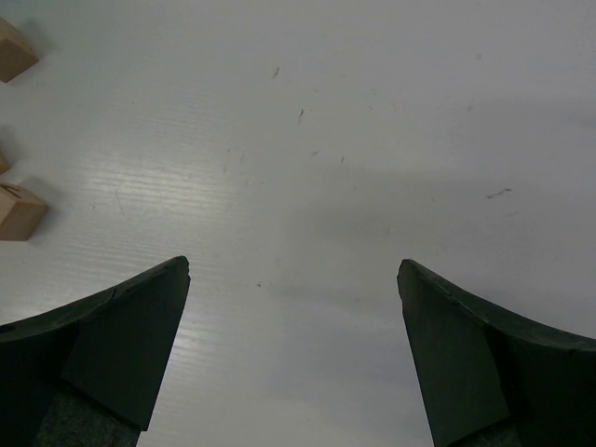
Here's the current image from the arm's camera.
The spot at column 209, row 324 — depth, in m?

Somewhere near 0.25 metres.

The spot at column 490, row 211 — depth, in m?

Somewhere near 0.25 metres.

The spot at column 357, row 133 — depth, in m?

Somewhere near 0.26 metres.

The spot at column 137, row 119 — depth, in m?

Somewhere near 0.26 metres.

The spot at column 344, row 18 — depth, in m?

Somewhere near 0.26 metres.

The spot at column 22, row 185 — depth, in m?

Somewhere near 0.25 metres.

